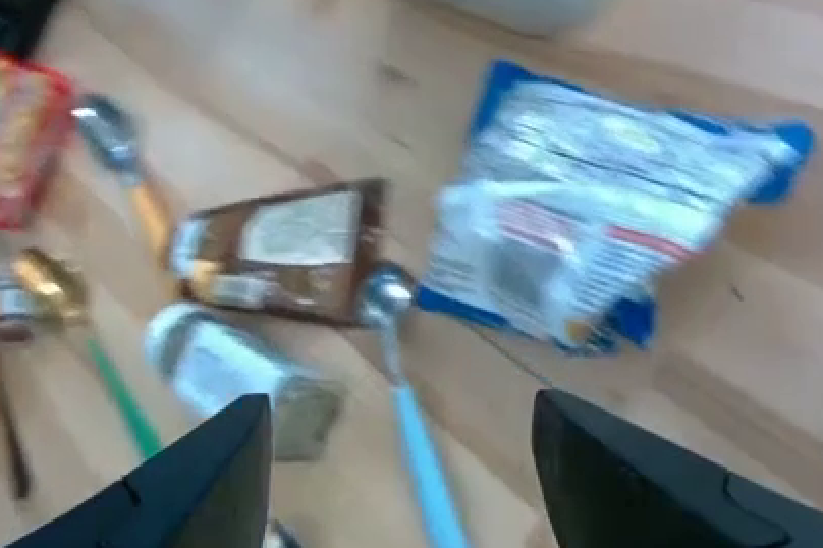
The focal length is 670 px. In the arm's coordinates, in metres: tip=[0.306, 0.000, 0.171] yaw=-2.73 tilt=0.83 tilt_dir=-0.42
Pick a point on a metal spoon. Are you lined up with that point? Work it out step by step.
Metal spoon: pixel (390, 286)
Spot straight below the gripper: (664, 444)
Gap right in the image ≈ -0.117 m
Gap up in the image ≈ 0.079 m
Image right, in the arm's axes = (cos(yaw), sin(yaw)) = (cos(-2.73), sin(-2.73)) = (-0.916, -0.400)
Image up, in the arm's axes = (-sin(yaw), cos(yaw)) = (0.400, -0.916)
Move = gap right × image right + gap up × image up = -0.117 × (-0.916, -0.400) + 0.079 × (0.400, -0.916) = (0.139, -0.026) m
Goal = tip + move = (0.306, 0.000) + (0.139, -0.026) = (0.445, -0.026) m
Length of the move = √(0.139² + (-0.026)²) = 0.141 m
Lined up (within 0.02 m)? 0.141 ≥ 0.02, so no
